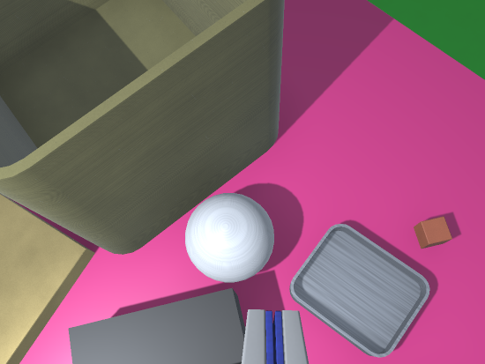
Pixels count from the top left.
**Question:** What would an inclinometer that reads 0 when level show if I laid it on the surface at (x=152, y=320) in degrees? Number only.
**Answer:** 0

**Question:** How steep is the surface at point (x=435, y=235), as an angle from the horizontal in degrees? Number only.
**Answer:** 0

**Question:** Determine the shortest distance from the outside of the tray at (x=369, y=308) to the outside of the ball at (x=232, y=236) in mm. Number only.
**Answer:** 26

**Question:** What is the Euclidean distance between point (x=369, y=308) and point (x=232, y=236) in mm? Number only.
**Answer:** 136

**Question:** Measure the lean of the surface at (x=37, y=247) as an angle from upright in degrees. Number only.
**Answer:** 90

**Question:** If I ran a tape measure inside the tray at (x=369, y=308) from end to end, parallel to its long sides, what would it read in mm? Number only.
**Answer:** 89

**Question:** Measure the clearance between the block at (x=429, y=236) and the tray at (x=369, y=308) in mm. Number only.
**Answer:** 24

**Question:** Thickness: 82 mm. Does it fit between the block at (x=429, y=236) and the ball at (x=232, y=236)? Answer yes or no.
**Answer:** yes

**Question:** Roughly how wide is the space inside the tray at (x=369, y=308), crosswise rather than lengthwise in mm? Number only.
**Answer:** 71

